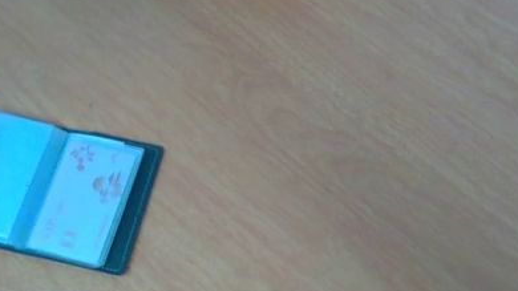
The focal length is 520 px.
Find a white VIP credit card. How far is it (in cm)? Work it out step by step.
Position in the image: (77, 221)
Opposite edges: (63, 259), (105, 138)
Apparent size = sqrt((105 - 63)^2 + (259 - 138)^2) = 128 px
Physical size: about 9.7 cm
Distance = focal length * physical size / apparent size = 520 * 9.7 / 128 = 39.4 cm
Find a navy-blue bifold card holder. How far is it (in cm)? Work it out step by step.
Position in the image: (33, 188)
Opposite edges: (23, 253), (53, 125)
Apparent size = sqrt((53 - 23)^2 + (253 - 125)^2) = 131 px
Physical size: about 9.9 cm
Distance = focal length * physical size / apparent size = 520 * 9.9 / 131 = 39.3 cm
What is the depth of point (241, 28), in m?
0.437
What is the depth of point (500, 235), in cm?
37.5
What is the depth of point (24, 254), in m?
0.375
